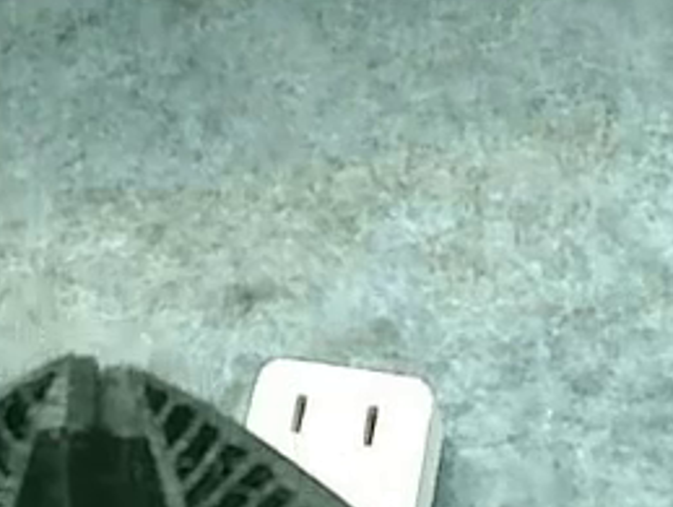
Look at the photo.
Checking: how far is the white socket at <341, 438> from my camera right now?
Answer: approx. 20.8 cm
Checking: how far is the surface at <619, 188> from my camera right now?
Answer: approx. 24.0 cm
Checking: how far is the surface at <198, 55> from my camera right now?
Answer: approx. 26.3 cm
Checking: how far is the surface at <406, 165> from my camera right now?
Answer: approx. 24.6 cm
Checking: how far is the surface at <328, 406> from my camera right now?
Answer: approx. 21.1 cm
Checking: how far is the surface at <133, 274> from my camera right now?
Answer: approx. 24.3 cm
